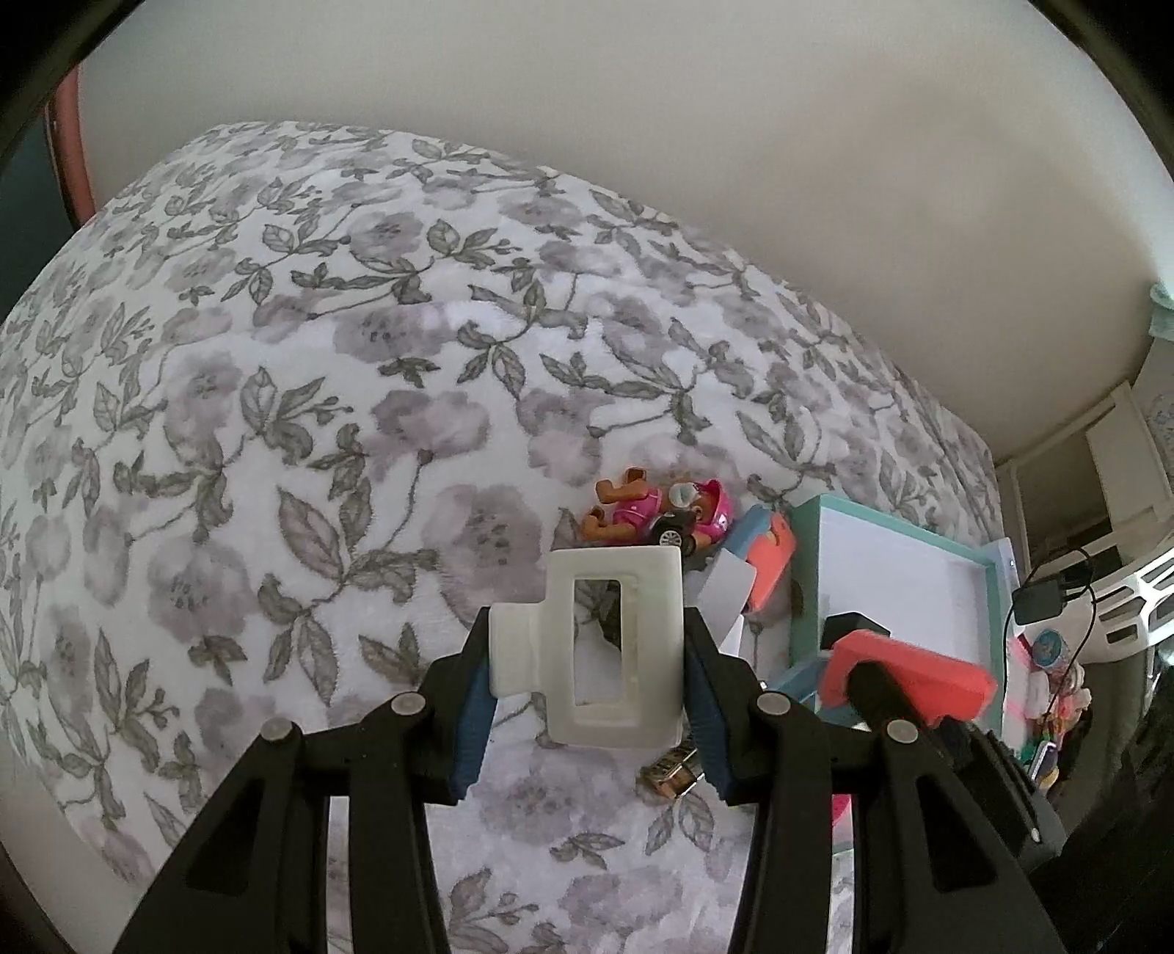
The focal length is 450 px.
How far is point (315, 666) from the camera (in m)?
0.176
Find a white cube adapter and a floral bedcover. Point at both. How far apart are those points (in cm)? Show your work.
White cube adapter: at (532, 637), depth ≈ 10.6 cm
Floral bedcover: at (312, 398), depth ≈ 21.9 cm
Gap in the image plane ≈ 17.0 cm
Depth gap = 21.9 - 10.6 = 11.3 cm
Distance = sqrt(gap in the image plane^2 + depth gap^2) = sqrt(17.0^2 + 11.3^2) = 20.4 cm
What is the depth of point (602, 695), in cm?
21.1
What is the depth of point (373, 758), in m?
0.063
